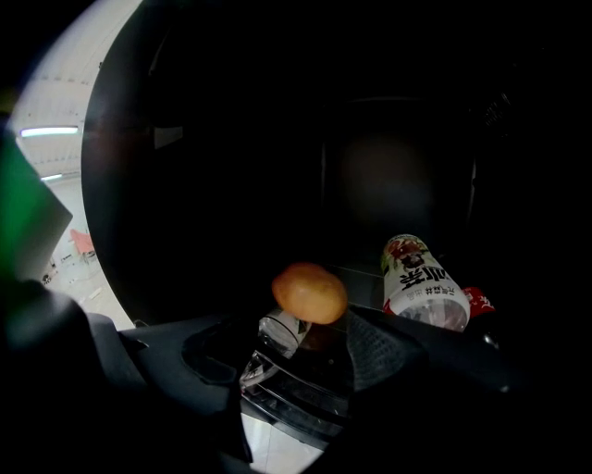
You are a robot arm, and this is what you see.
Prompt: I want to know how far the point at (418,196) is from the point at (413,258). Report lengths in meters. Just the number.
Response: 0.152

Prompt: I want to know how far the point at (411,293) is from the point at (405,273). Report lengths in meters. Just the number.
Response: 0.031

Prompt: I want to know how far the point at (419,168) is from the point at (417,263). Report lengths in meters. Just the number.
Response: 0.193

Prompt: What's the distance from my viewpoint to the point at (418,196), in meters? Just the number.
Response: 0.210

Prompt: which one closer to camera, the point at (413,258) or the point at (411,293)?
Response: point at (411,293)

Prompt: Quick one: depth of the point at (419,168), in meters? Just the number.
Response: 0.196

Prompt: depth of the point at (411,171)
Report lengths in meters. Just the number.
Response: 0.205

Prompt: How far does the camera sit from the point at (417,263), in meters? Just the number.
Response: 0.131

